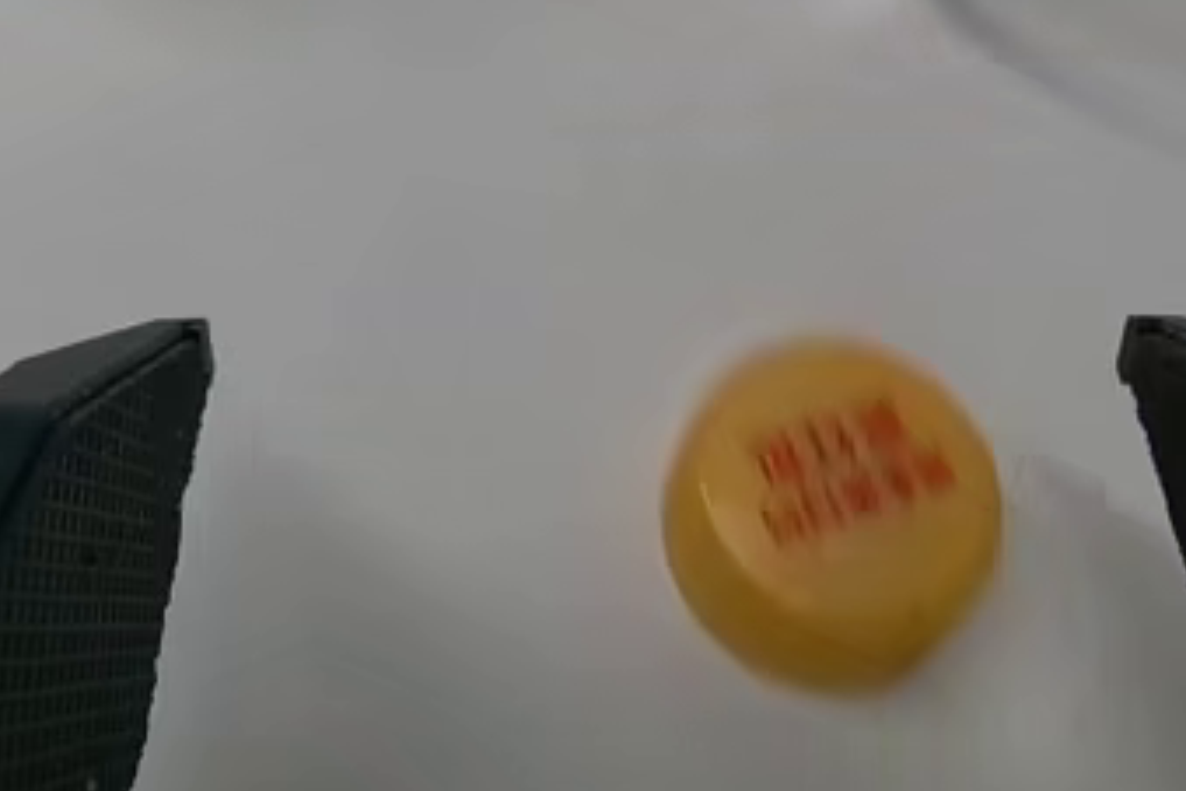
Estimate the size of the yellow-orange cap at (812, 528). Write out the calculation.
Actual span ≈ 2.8 cm
Edge pixels: (711, 630), (946, 395)
Span in pixels = √((946 - 711)² + (630 - 395)²) = 332 px
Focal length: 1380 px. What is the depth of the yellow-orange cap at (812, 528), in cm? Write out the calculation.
Distance = focal length × actual span / span in pixels = 1380 × 2.8 / 332 = 11.6 cm
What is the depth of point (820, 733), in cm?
11.1
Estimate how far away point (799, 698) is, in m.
0.112
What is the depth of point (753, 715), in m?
0.111
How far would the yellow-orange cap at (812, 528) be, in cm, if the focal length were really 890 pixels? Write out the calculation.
Distance = focal length × actual span / span in pixels = 890 × 2.8 / 332 = 7.5 cm
